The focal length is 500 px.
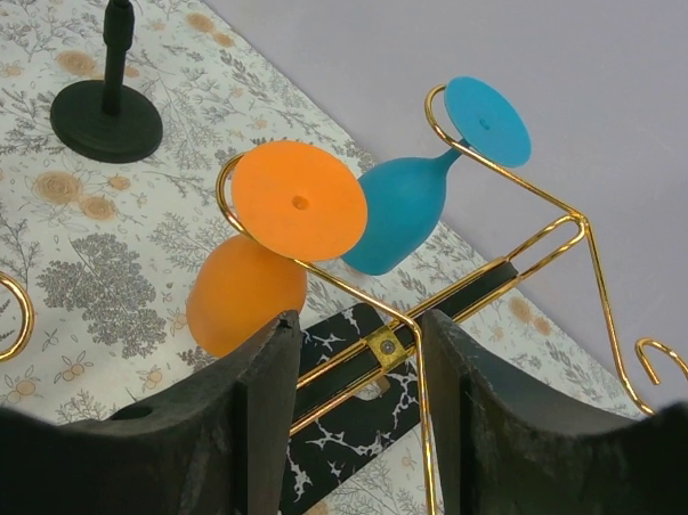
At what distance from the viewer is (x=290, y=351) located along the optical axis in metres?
0.127

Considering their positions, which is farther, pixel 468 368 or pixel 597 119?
pixel 597 119

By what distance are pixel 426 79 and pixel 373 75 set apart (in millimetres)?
76

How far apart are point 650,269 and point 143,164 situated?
60.9 centimetres

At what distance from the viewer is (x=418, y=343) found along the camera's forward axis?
0.244m

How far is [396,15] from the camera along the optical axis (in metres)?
0.591

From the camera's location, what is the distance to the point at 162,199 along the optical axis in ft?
1.741

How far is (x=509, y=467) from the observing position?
0.200 ft

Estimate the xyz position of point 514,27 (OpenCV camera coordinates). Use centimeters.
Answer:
(18.5, -25.0, 52.8)

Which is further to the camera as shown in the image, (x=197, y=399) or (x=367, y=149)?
(x=367, y=149)

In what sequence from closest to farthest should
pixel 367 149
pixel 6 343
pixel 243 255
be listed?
pixel 243 255 < pixel 6 343 < pixel 367 149

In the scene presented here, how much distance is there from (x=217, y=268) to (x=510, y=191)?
1.450ft

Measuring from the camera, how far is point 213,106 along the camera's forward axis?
63.6cm

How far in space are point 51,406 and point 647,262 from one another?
641 millimetres

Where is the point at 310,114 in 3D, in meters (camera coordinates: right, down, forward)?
(-0.047, -0.205, 0.710)

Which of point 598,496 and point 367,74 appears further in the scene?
point 367,74

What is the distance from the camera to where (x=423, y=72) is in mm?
613

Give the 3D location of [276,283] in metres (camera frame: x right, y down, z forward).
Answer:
(-0.043, 0.016, 0.319)

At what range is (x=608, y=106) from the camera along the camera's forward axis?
0.519 metres

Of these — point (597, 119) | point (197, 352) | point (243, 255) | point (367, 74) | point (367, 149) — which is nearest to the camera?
point (243, 255)

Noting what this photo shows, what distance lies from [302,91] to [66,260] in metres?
0.417

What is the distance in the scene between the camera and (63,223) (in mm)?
470

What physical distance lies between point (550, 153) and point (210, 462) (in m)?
0.599
